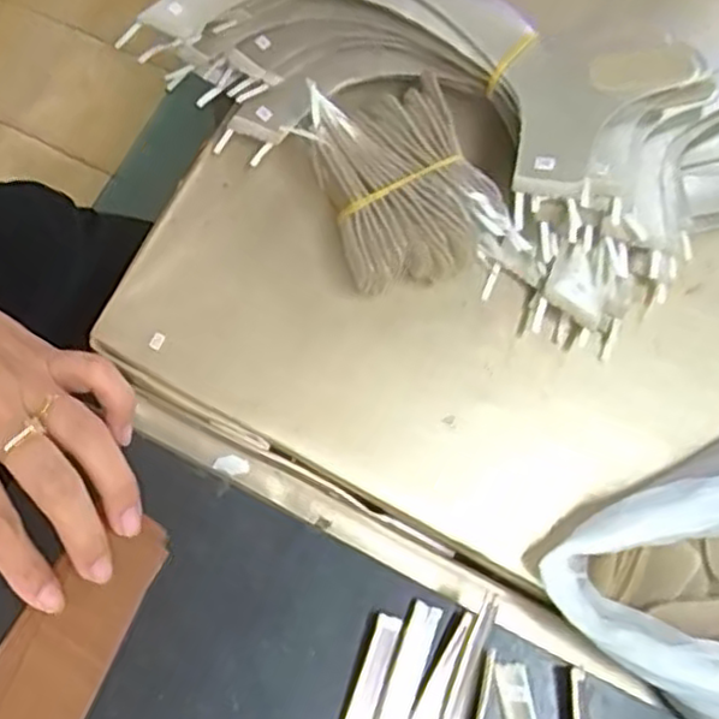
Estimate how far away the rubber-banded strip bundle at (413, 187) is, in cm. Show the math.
Opposite edges: (375, 86), (440, 281)
True size ≈ 9.3 cm
Size in the image = √((440 − 375)² + (281 − 86)²) = 206 px
Focal length ≈ 810 px
Distance = focal length × true size / size in the image = 810 × 9.3 / 206 = 36.6 cm
